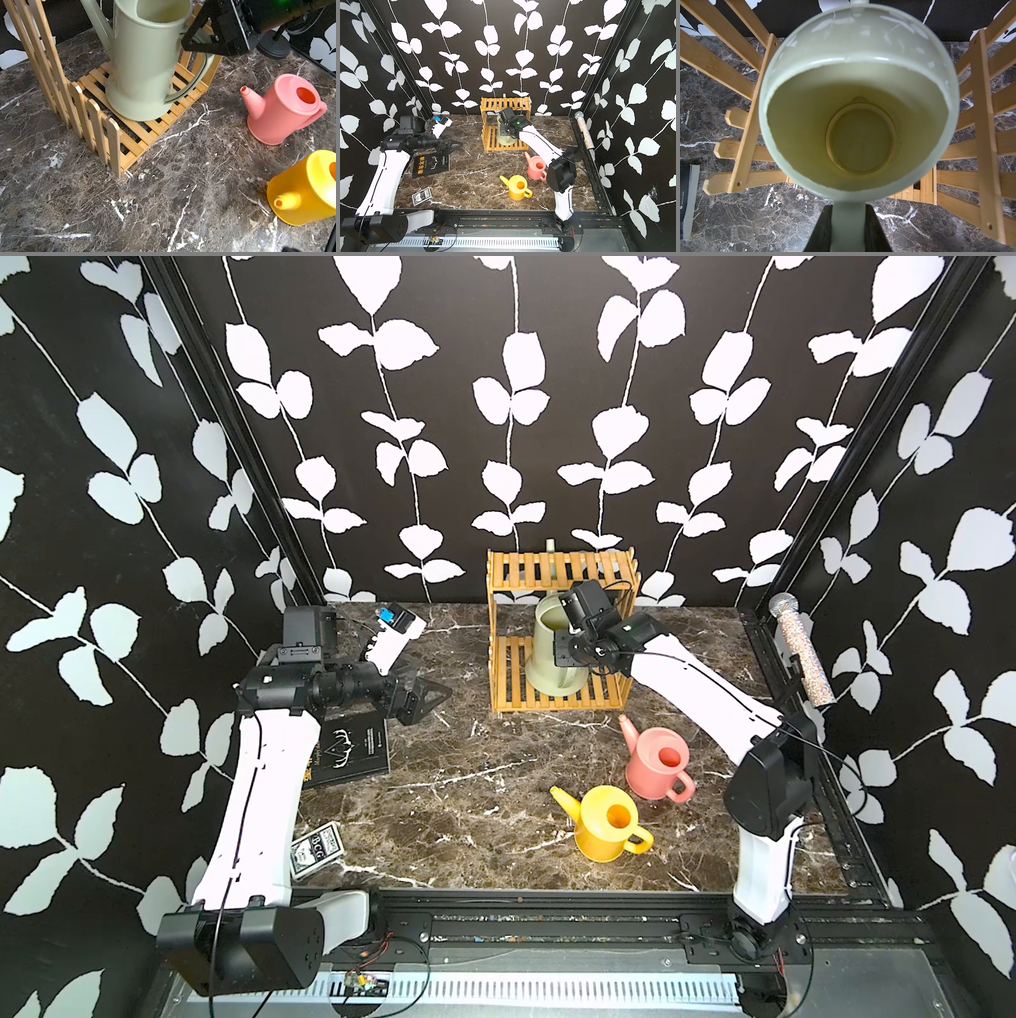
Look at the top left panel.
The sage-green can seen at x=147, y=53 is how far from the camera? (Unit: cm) Approximately 33.2 centimeters
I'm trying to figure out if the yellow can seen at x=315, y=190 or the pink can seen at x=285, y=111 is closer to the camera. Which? The yellow can
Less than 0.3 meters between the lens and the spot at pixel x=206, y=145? No
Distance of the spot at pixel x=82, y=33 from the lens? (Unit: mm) Approximately 589 millimeters
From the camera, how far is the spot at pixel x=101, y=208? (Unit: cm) Approximately 38.2 centimeters
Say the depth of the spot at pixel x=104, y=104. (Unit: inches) Approximately 18.4 inches
